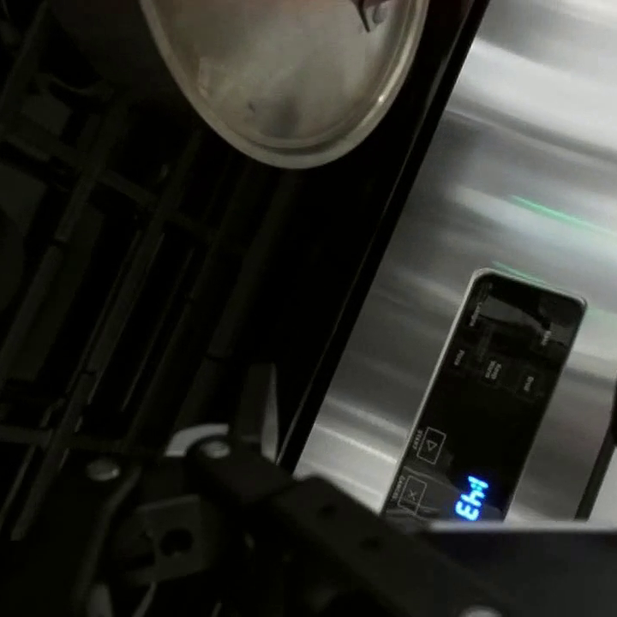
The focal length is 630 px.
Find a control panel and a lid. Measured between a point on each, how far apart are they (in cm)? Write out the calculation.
Control panel: pixel (504, 386), depth: about 36.8 cm
Lid: pixel (299, 85), depth: about 29.0 cm
Offset in the image plane: about 18.8 cm
Depth offset = 36.8 - 29.0 = 7.8 cm
Total distance = sqrt(offset in the image plane^2 + depth offset^2) = sqrt(18.8^2 + 7.8^2) = 20.4 cm
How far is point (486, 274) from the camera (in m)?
0.385
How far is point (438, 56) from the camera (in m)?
0.435
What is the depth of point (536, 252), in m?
0.376
